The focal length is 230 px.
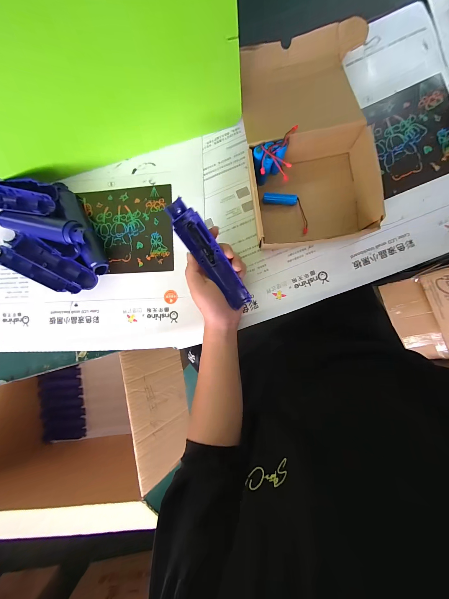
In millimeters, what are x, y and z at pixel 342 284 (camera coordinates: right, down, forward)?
(181, -23, 353)

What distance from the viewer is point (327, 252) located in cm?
35.8

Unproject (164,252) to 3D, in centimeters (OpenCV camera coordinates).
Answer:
(-10.0, -7.9, 38.4)

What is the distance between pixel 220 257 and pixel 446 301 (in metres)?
0.908

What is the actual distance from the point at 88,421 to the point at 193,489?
0.782 metres

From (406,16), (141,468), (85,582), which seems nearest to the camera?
(406,16)

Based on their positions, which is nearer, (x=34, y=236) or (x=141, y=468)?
(x=34, y=236)

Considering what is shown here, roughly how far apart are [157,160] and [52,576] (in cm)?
218.2

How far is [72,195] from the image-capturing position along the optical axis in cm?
39.8

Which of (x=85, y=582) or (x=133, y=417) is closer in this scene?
(x=133, y=417)

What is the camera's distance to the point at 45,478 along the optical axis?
77.1 cm

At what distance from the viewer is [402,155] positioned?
35.1 cm

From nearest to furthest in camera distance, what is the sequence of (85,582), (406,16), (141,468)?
(406,16) < (141,468) < (85,582)

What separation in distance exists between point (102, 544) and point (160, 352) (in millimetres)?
1759

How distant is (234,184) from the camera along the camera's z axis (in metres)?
0.377

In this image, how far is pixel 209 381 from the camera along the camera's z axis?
1.096 feet

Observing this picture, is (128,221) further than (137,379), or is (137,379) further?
(137,379)

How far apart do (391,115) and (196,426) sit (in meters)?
0.554

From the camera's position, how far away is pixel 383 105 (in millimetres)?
355

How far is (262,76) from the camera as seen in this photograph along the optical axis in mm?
353

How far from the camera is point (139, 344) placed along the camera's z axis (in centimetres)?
38.0

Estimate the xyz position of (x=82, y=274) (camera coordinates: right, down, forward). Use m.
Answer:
(-0.226, -0.039, 0.368)

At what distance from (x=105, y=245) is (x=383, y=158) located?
46.5 cm
